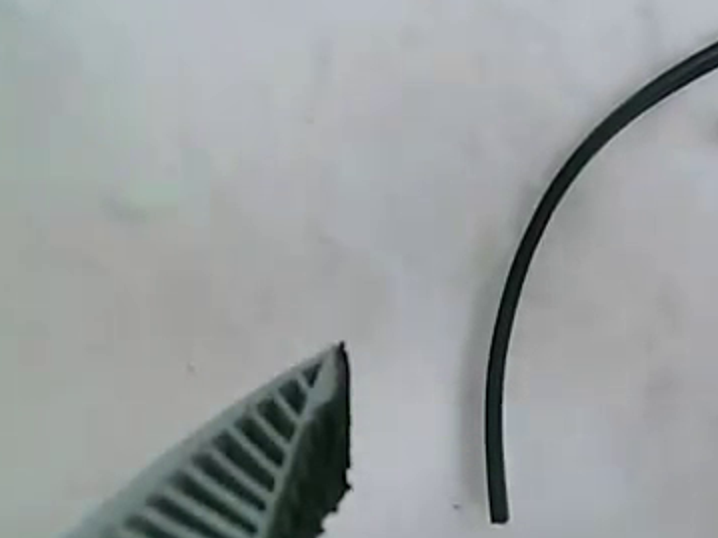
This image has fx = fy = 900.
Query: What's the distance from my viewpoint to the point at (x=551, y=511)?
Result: 17.2 centimeters
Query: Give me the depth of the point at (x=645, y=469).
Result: 17.0 centimeters
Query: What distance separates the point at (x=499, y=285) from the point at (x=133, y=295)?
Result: 7.5 centimeters
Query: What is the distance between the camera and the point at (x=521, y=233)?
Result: 17.7 centimeters
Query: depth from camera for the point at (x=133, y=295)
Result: 18.9 centimeters
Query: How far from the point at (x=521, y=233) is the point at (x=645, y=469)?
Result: 5.0 centimeters
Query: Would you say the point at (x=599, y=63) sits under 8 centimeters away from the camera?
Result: nope
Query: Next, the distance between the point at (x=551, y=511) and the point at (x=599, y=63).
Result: 8.8 centimeters
